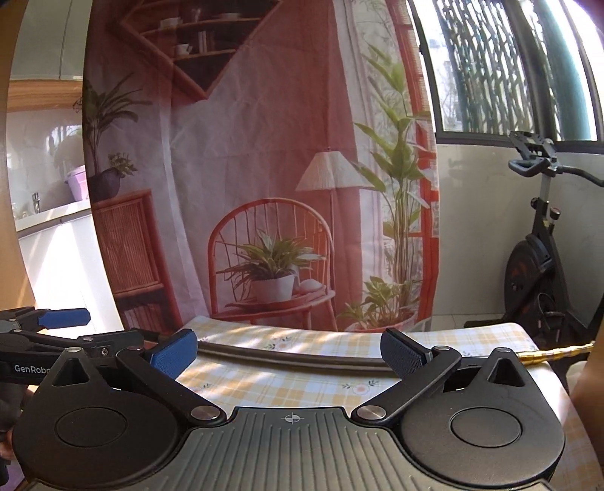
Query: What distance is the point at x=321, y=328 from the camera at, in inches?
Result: 39.9 inches
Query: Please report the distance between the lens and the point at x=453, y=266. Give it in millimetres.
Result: 1384 millimetres
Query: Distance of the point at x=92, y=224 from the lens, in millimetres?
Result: 1167 millimetres
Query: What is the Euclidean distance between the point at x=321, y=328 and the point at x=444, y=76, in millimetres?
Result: 1547 millimetres
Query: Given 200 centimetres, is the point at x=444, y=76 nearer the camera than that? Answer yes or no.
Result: Yes
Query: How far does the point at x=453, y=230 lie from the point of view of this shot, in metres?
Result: 1.336 metres
